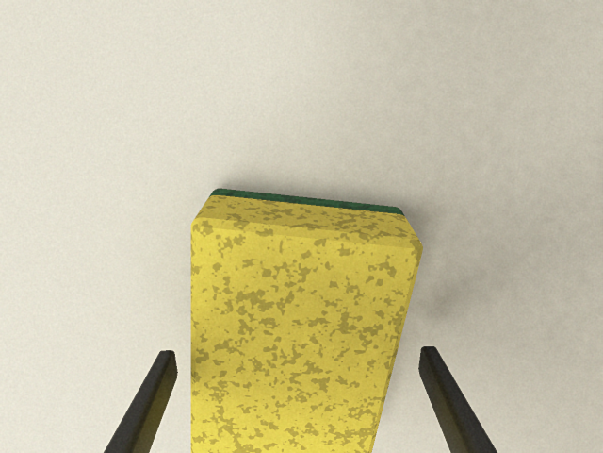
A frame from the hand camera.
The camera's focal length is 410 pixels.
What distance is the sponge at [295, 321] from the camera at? I'd say 12.3 cm.
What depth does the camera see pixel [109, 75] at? The camera is 12.3 cm from pixel [109, 75].
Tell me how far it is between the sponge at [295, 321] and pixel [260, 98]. About 6.9 cm, straight-line.
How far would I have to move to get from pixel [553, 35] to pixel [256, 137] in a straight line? Looks like 9.2 cm.
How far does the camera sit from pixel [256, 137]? 13.0 cm.
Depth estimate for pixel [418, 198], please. 13.7 cm, roughly.
